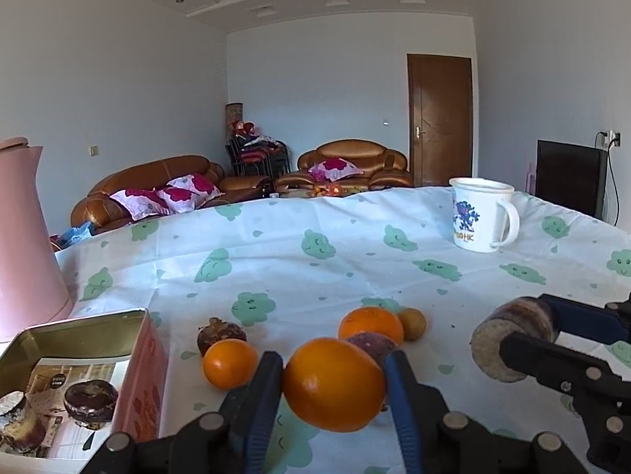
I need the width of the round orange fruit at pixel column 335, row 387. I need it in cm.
approximately 3.7 centimetres
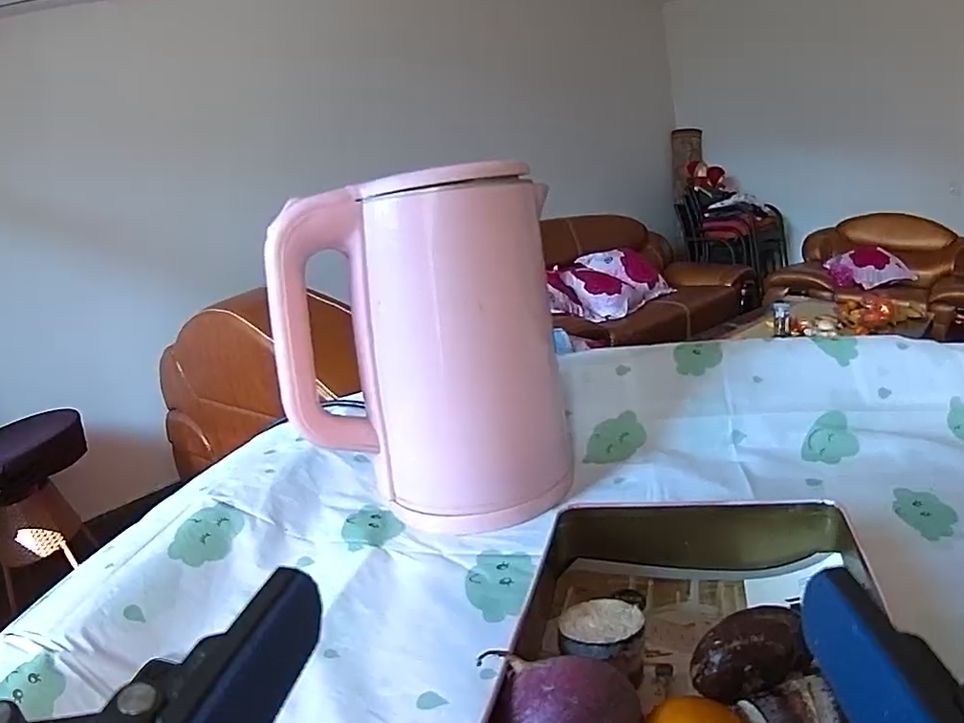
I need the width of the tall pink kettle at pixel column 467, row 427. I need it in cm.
approximately 17.7 centimetres
